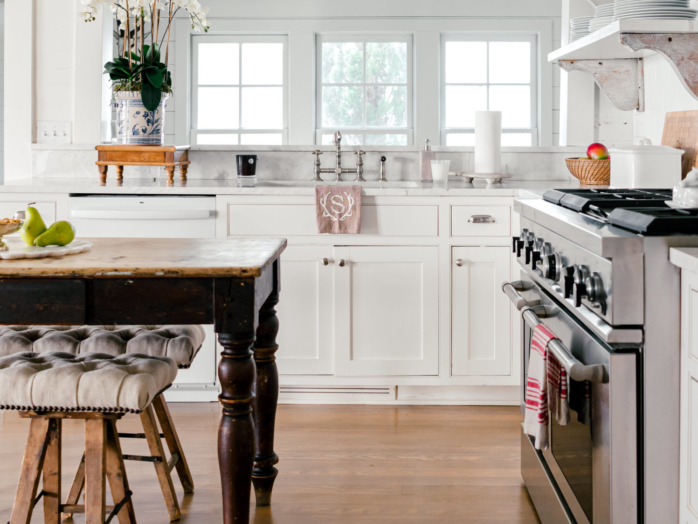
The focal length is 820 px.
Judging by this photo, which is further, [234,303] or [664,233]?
[234,303]

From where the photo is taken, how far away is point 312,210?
147 inches

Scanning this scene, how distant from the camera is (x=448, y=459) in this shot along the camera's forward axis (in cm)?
311

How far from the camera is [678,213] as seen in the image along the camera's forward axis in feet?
5.59

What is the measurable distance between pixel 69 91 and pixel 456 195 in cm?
212

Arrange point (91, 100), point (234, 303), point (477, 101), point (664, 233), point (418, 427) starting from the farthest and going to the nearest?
point (477, 101), point (91, 100), point (418, 427), point (234, 303), point (664, 233)

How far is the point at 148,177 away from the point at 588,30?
2360mm

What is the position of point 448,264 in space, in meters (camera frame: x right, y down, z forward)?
(0.45, 0.01, 3.69)

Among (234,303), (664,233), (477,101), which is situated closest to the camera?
(664,233)

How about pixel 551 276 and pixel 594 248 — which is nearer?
pixel 594 248

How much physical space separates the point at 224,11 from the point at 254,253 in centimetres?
533

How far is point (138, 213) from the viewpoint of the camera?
12.5ft

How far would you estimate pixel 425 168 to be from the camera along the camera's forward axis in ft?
13.5

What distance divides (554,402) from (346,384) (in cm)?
205

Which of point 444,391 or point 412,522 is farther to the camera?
point 444,391

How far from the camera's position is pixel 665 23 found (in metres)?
2.48

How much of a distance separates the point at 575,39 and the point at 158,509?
2417mm

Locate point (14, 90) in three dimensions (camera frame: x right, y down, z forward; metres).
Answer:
(-1.71, -0.88, 4.31)

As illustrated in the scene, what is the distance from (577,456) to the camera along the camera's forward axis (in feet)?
6.18

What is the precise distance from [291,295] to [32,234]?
5.32 feet

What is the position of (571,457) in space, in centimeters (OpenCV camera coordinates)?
(53, 47, 195)

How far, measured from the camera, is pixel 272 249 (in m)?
2.38

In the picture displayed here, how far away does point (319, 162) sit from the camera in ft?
13.9
